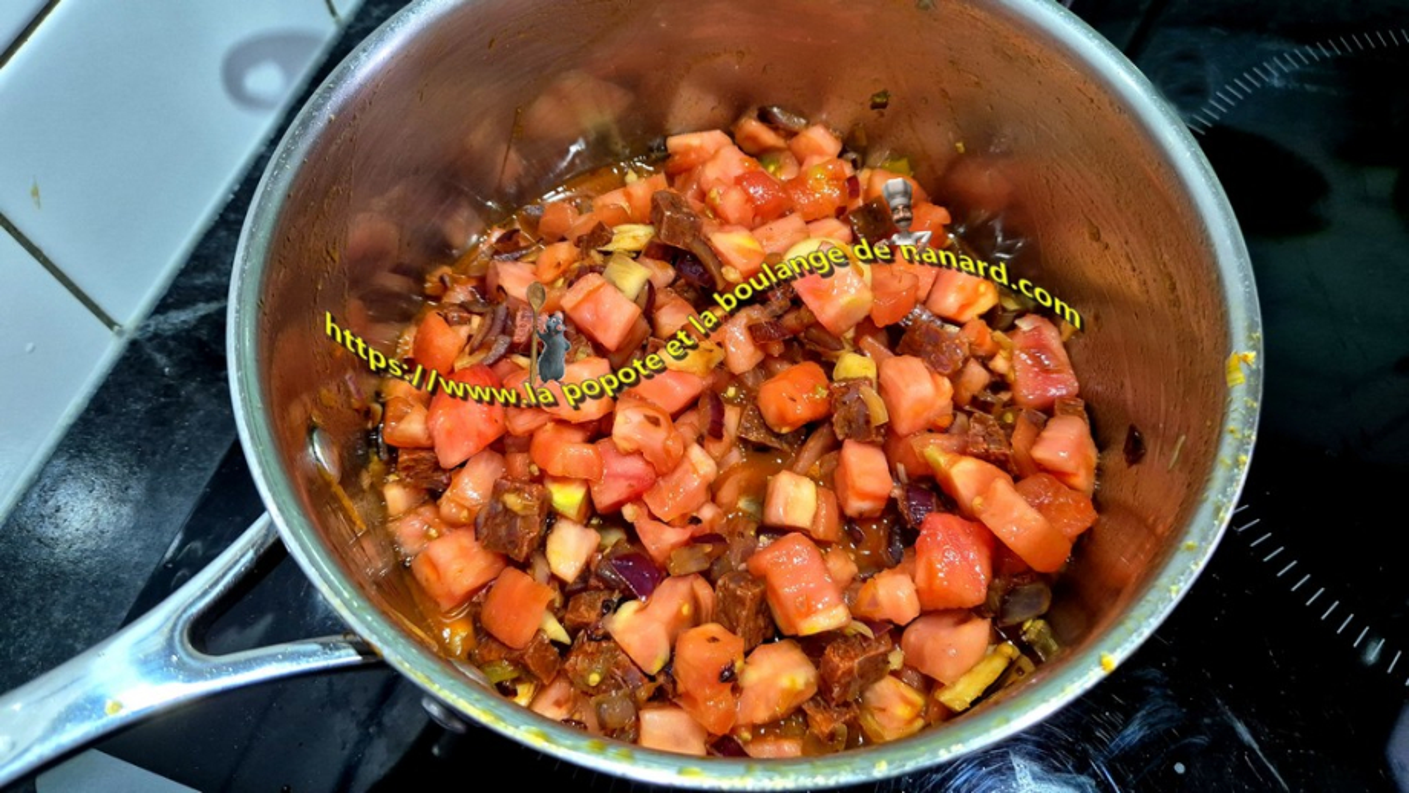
The depth of the vegetable mixture is 10 inches.
The depth of the diced tomato at x=708, y=675 is 8 inches.
The depth of pixel x=728, y=280 is 10 inches.
The depth of pixel x=754, y=147 is 11 inches.
The depth of pixel x=1383, y=596 is 9 inches.
The depth of pixel x=135, y=270 is 11 inches.
